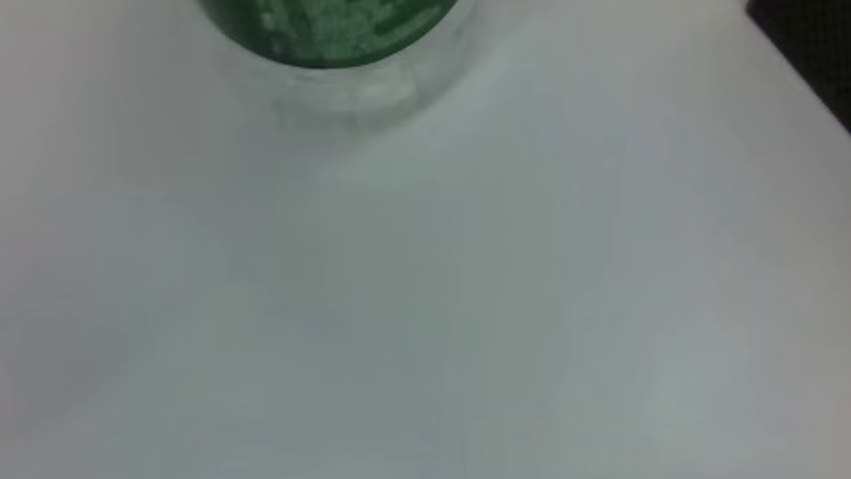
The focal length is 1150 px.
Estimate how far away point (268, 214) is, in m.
0.244
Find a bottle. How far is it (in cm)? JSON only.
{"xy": [346, 8], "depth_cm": 19.9}
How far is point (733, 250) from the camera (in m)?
0.236
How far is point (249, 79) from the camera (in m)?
0.251
